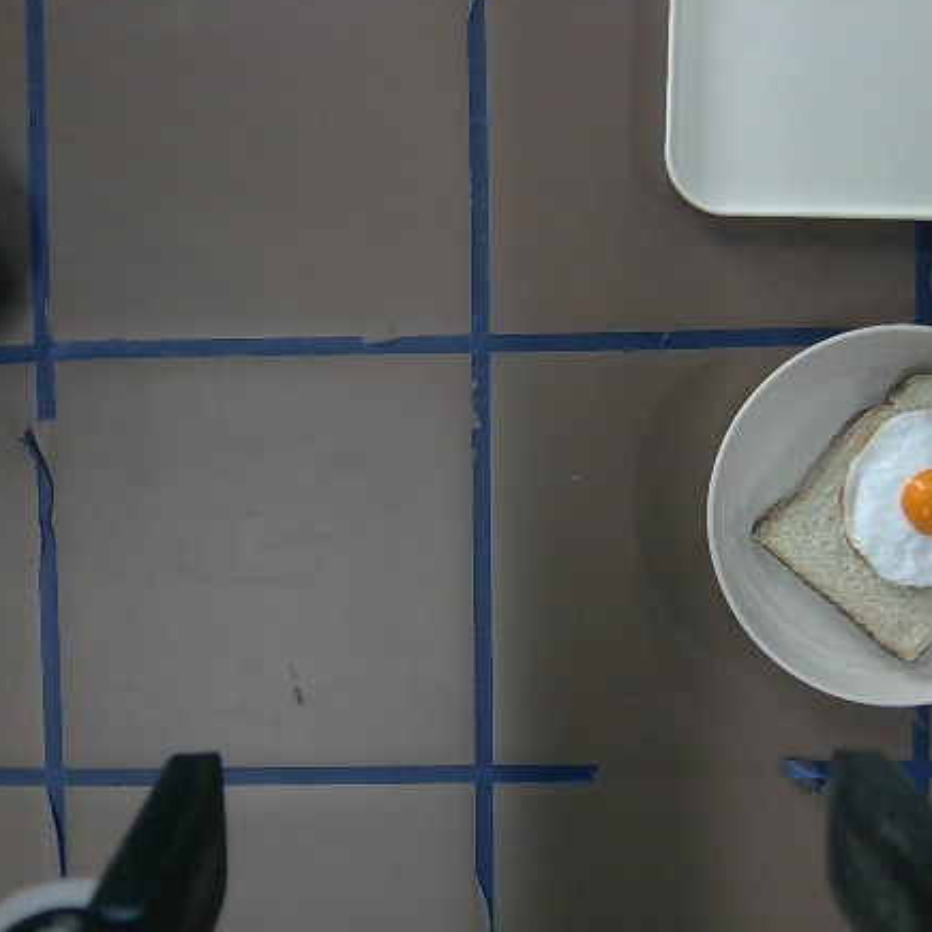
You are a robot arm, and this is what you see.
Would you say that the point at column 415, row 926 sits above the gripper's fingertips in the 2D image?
no
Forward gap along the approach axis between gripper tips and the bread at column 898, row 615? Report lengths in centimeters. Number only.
35.4
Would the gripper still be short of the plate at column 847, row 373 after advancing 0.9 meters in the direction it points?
no
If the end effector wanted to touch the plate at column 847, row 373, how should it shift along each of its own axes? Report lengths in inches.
right by 7.9 / up by 1.6 / forward by 14.8
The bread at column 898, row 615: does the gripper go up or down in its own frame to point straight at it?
down
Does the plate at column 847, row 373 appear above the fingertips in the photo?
yes
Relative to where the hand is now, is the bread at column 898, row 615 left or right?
right
